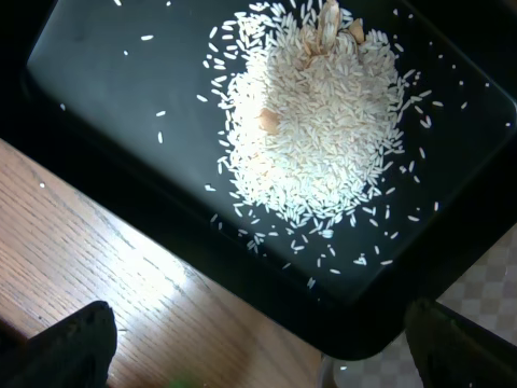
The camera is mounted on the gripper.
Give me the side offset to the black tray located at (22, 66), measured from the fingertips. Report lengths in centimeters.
Left: 13.3 centimetres
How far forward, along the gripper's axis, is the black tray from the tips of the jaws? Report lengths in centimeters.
13.7 centimetres
